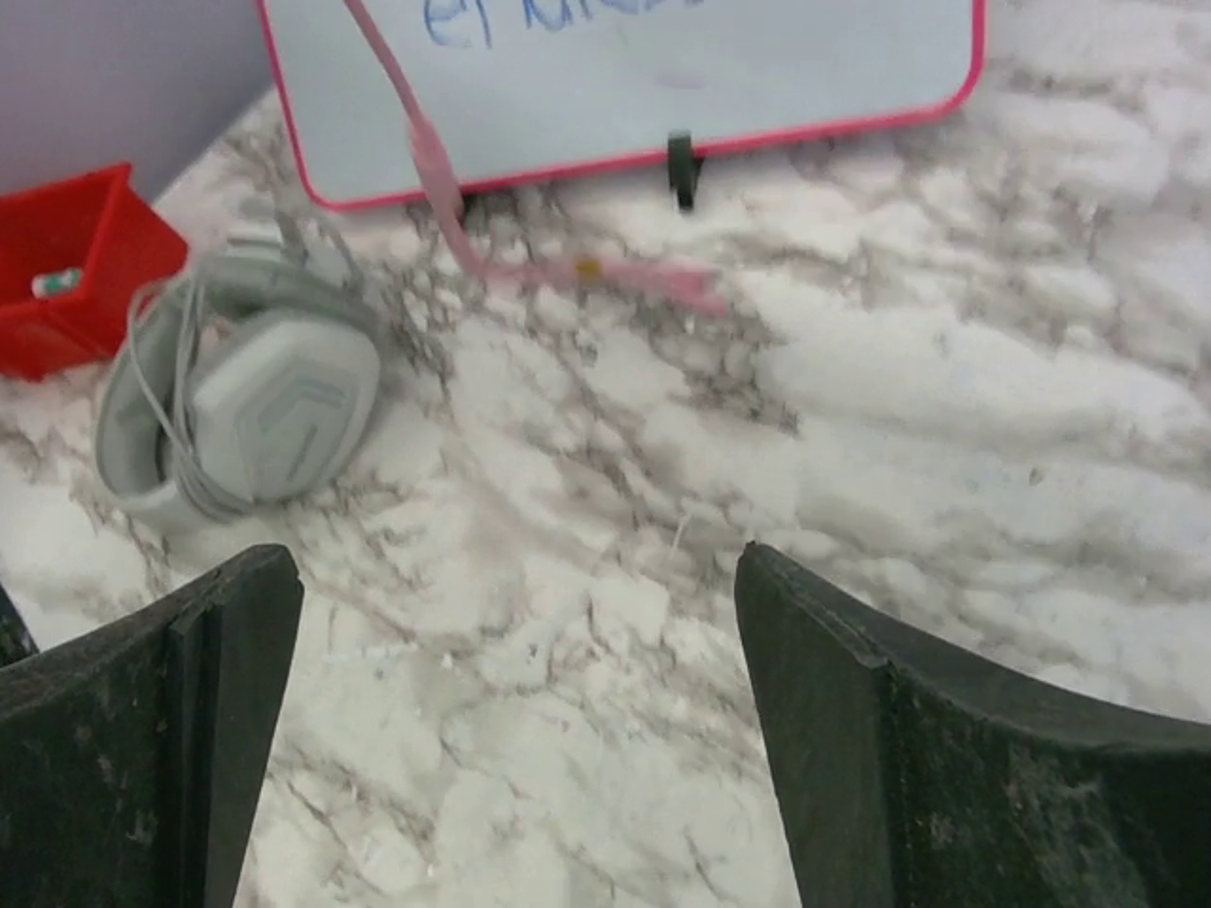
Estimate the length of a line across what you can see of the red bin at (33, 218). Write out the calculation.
True span ≈ 13.7 cm
Edge pixels: (29, 190), (80, 364)
Span in the image = √((80 − 29)² + (364 − 190)²) = 181 px
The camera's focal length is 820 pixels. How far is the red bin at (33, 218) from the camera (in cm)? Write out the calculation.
Depth = focal length × true span ÷ span in the image = 820 × 13.7 ÷ 181 = 62.1 cm
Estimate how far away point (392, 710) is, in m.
0.42
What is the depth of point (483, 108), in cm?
50.5
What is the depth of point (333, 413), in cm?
44.4
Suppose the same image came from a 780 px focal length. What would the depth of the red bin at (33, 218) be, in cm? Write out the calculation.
Depth = focal length × true span ÷ span in the image = 780 × 13.7 ÷ 181 = 59.0 cm
